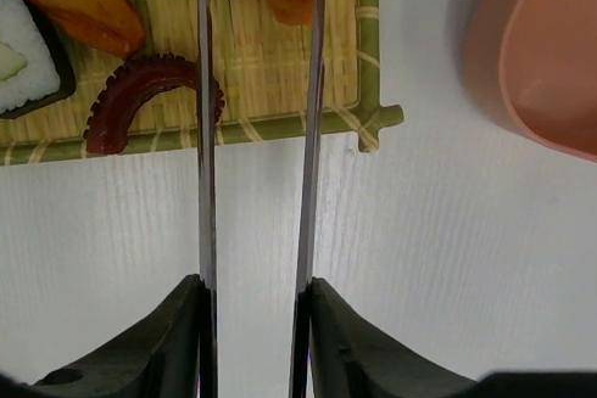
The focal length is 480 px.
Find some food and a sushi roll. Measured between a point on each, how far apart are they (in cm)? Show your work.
Food: at (143, 78), depth ≈ 19.3 cm
Sushi roll: at (1, 57), depth ≈ 18.0 cm
Gap across the image ≈ 5.1 cm
Depth gap = 19.3 - 18.0 = 1.3 cm
Total distance = √(gap across the image² + depth gap²) = √(5.1² + 1.3²) = 5.3 cm
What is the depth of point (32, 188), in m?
0.229
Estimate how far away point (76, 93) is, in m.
0.207
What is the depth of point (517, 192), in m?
0.234
